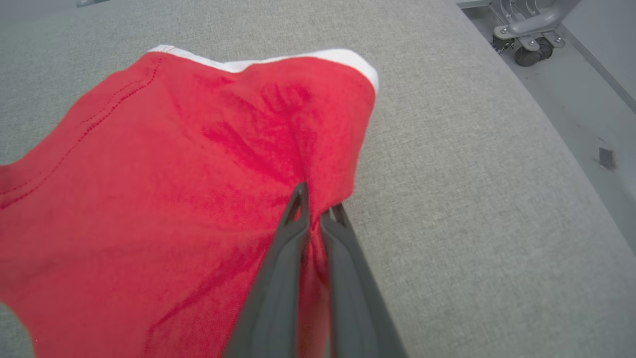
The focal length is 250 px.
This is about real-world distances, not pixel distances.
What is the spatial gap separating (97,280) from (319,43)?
19.9cm

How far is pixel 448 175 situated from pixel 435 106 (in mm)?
51

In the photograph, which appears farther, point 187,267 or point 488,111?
point 488,111

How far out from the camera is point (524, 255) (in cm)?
12.7

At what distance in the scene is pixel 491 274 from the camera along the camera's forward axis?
0.124m

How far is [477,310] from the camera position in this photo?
118 millimetres

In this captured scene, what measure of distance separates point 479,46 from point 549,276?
17.2cm

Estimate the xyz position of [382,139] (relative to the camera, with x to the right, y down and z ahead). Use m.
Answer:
(0.042, -0.023, 0.153)

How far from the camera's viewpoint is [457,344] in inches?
4.46

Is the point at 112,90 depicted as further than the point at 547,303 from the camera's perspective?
Yes

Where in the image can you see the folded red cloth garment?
[173,189]

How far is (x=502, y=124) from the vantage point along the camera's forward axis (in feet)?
0.526

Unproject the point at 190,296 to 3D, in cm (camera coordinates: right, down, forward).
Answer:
(-6.3, 6.0, 11.7)

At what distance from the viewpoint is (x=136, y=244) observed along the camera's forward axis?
118mm

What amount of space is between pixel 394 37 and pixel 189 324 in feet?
0.757

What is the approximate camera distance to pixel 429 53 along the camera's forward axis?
18.3 cm

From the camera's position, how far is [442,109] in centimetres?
16.3
